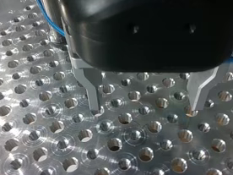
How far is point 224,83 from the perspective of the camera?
0.18 meters

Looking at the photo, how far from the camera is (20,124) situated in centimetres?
17.2

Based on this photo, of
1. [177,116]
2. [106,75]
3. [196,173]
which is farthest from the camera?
[106,75]

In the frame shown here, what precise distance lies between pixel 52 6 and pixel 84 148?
10.5cm

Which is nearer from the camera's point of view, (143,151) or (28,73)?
(143,151)

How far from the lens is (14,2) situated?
264 millimetres

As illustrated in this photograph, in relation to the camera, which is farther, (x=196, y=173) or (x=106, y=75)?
(x=106, y=75)

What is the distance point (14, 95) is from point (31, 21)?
0.09 metres

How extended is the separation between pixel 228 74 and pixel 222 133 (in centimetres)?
5.3

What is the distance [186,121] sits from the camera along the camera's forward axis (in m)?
0.17

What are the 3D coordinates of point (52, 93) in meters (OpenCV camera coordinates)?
(-0.046, 0.004, 0.187)

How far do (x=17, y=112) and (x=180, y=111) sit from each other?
11.0 cm

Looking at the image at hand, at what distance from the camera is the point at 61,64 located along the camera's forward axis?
0.20 meters

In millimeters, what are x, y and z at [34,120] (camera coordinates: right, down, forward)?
(-55, 22, 174)

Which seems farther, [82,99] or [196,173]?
[82,99]

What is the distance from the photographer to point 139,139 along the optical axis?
160 mm

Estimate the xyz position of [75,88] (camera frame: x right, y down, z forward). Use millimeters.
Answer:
(-30, 1, 189)

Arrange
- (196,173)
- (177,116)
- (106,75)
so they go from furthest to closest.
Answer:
1. (106,75)
2. (177,116)
3. (196,173)

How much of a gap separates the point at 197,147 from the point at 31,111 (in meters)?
0.11

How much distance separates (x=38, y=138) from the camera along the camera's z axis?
165 millimetres

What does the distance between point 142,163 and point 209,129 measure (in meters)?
0.05

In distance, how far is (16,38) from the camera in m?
0.23

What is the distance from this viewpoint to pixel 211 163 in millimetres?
148
